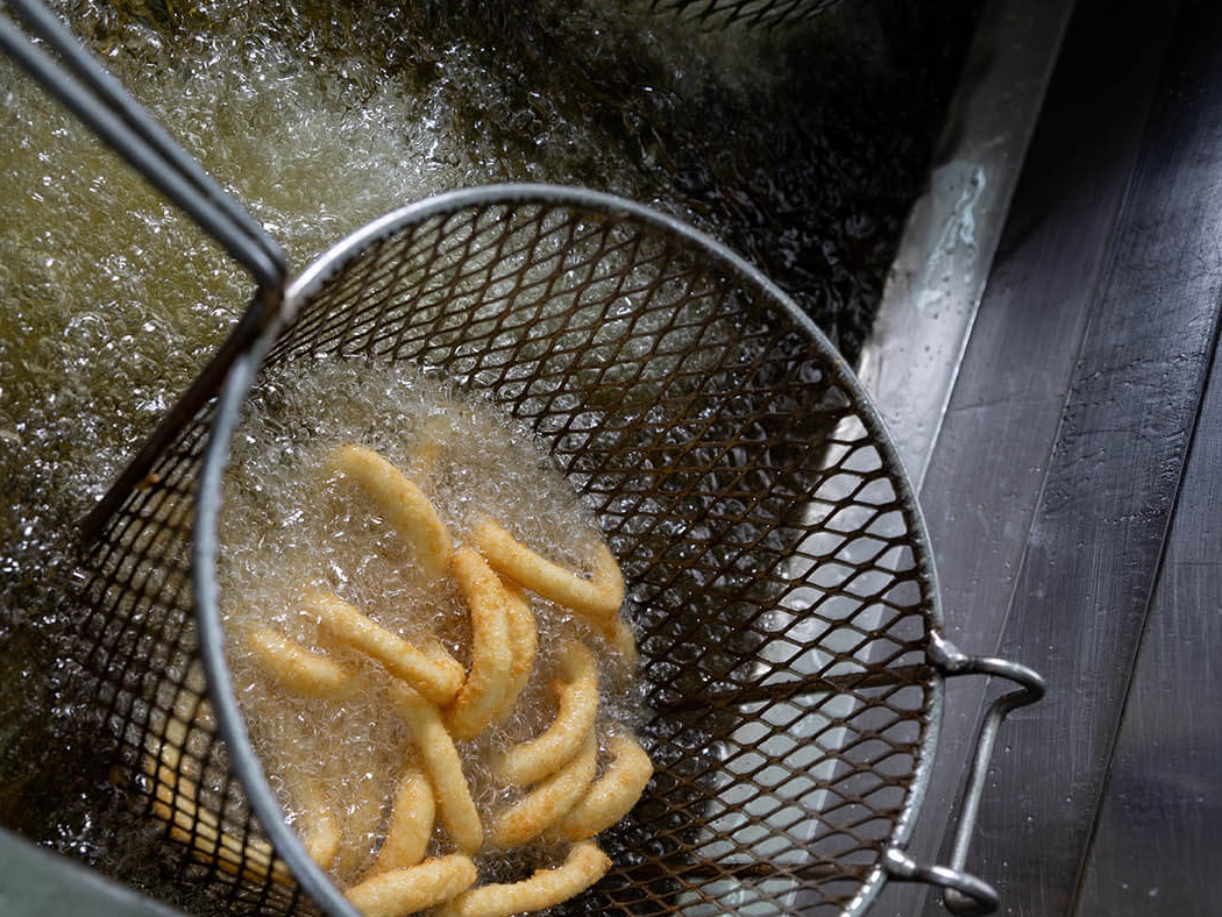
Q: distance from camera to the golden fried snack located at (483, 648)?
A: 62.8 cm.
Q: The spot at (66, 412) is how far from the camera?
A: 65.2 cm.
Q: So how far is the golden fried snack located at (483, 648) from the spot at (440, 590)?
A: 5.4 cm.
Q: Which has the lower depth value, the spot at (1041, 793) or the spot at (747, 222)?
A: The spot at (1041, 793).
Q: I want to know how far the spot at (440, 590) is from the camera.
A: 67.6 cm.
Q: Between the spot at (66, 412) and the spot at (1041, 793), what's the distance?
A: 41.0 cm.
